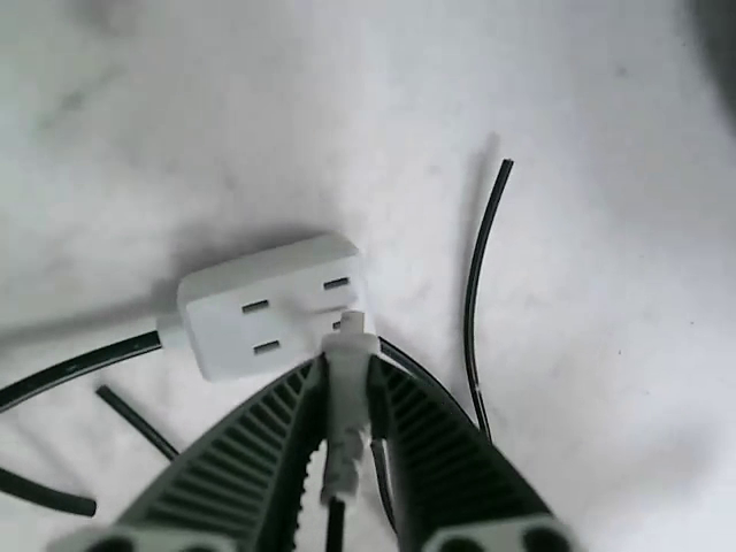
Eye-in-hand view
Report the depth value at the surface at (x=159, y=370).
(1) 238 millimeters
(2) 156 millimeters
(2) 156 millimeters

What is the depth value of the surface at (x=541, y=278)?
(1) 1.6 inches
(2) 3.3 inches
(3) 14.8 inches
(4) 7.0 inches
(4) 7.0 inches

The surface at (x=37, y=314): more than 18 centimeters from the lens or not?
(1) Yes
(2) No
(2) No

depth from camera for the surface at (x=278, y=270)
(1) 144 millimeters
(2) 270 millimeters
(1) 144 millimeters

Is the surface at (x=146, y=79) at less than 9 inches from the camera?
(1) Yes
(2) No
(1) Yes

